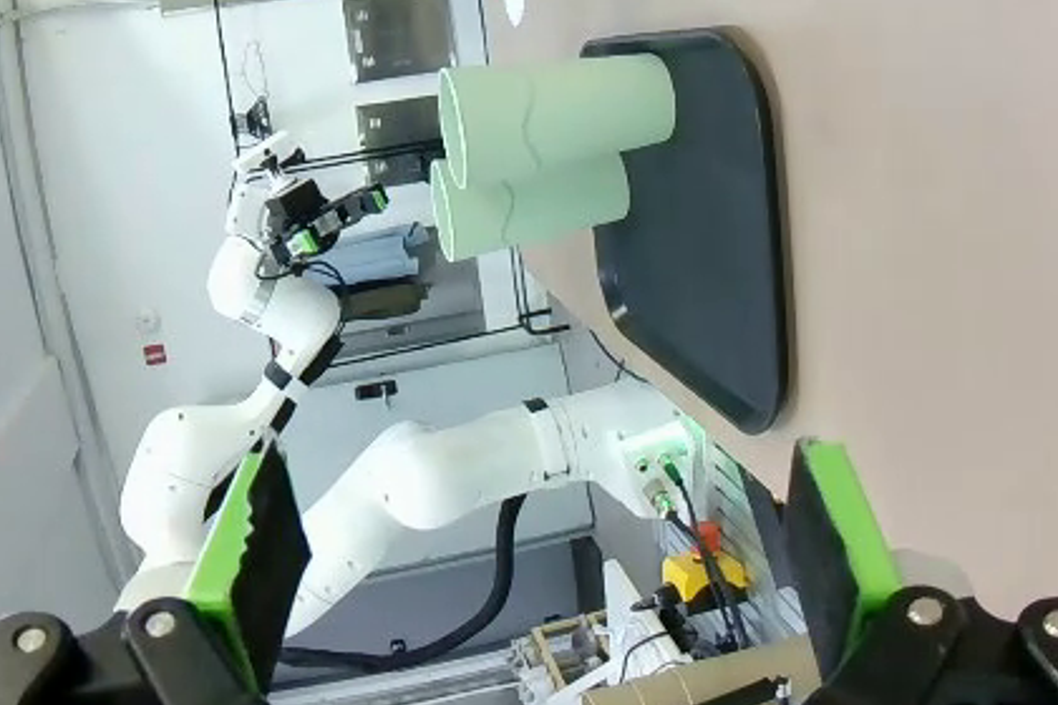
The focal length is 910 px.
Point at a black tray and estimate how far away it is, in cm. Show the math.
Location: (688, 265)
Endpoints: (671, 34), (704, 398)
Size in pixels = √((704 − 671)² + (398 − 34)²) = 365 px
Physical size ≈ 26.6 cm
Depth = focal length × physical size ÷ size in pixels = 910 × 26.6 ÷ 365 = 66.3 cm
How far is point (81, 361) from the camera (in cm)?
410.3
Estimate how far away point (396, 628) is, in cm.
499.5
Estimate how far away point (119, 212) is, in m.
4.066
